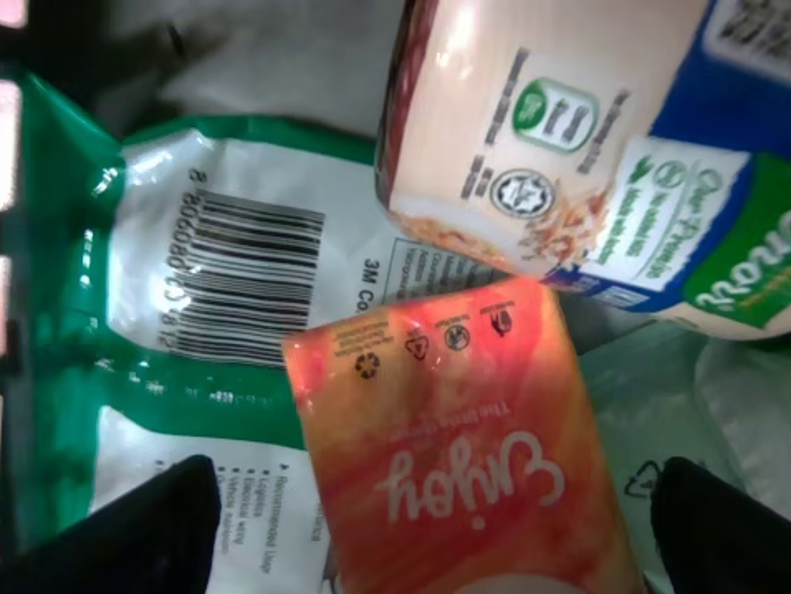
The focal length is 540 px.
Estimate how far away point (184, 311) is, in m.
0.118
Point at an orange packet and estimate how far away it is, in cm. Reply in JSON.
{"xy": [452, 447], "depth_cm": 9.2}
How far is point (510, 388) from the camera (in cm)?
9.2
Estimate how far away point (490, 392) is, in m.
0.092
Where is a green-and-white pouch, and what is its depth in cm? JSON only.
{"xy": [212, 282], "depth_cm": 11.6}
